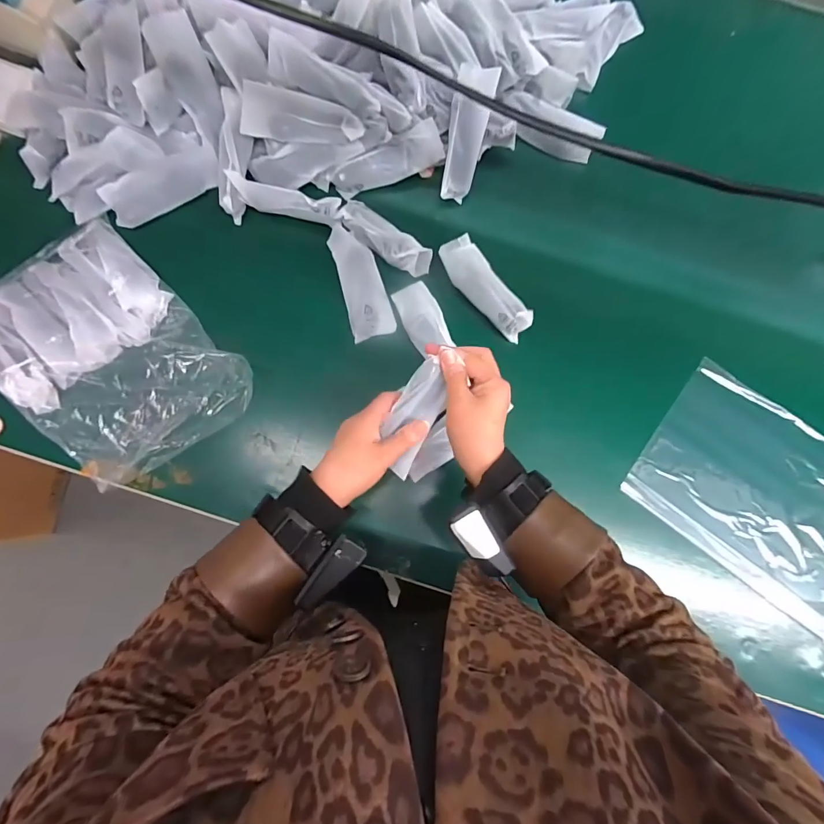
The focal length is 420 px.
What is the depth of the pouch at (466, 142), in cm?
55.1
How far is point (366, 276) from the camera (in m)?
0.539
